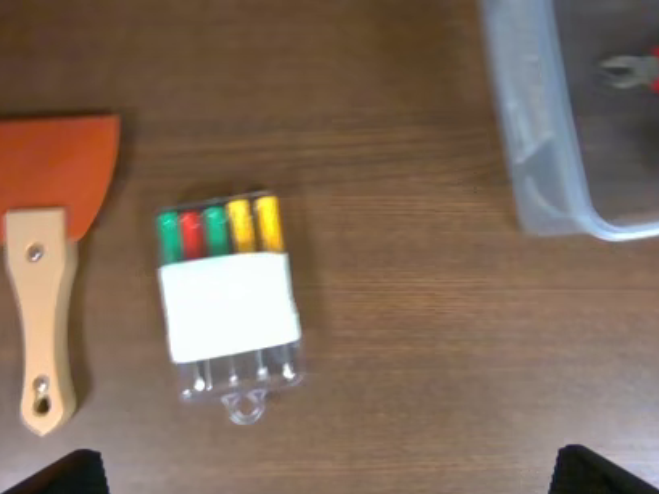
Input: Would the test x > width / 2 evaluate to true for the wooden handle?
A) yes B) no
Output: B)
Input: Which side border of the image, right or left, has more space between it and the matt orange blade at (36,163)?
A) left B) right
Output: B)
